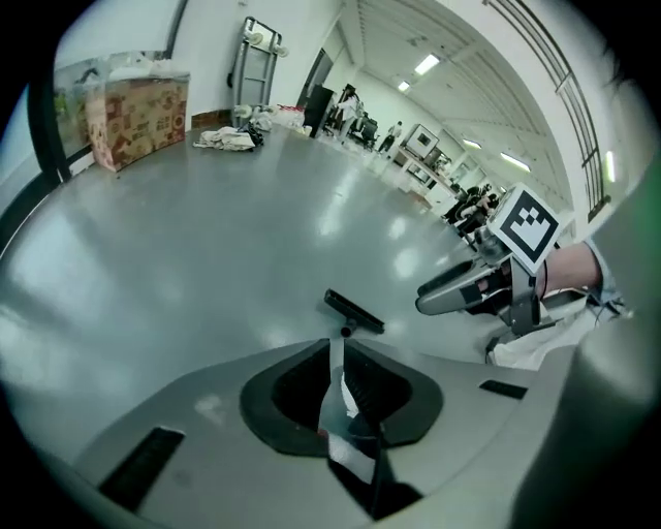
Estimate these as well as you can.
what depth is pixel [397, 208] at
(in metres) About 1.435 metres.
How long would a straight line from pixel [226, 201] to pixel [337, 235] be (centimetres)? They're about 53.5 centimetres apart.
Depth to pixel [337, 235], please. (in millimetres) 764 millimetres, roughly.
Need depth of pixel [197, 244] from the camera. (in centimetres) The camera is 42.3 centimetres from pixel [197, 244].
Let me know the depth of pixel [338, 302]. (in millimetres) Estimated at 464 millimetres.
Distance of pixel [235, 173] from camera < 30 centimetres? no
